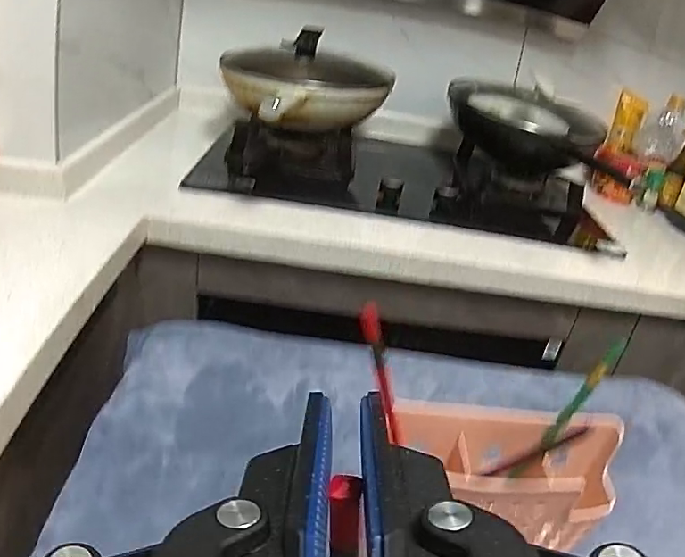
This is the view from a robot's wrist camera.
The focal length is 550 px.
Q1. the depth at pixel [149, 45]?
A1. Around 97 centimeters.

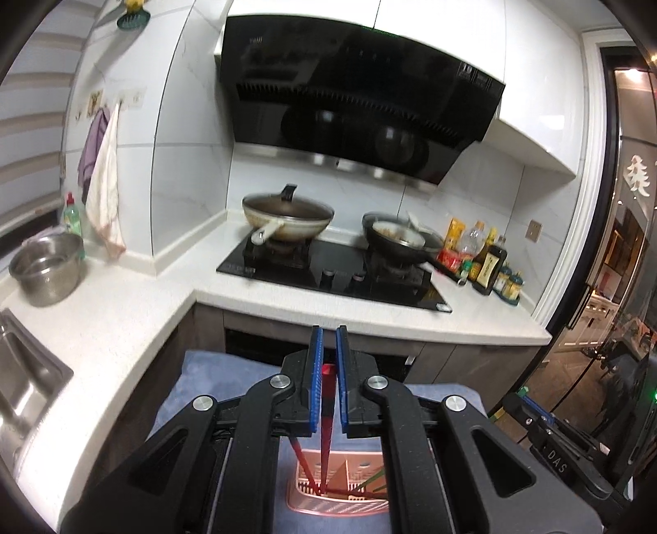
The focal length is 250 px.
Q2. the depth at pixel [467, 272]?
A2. Around 104 centimeters.

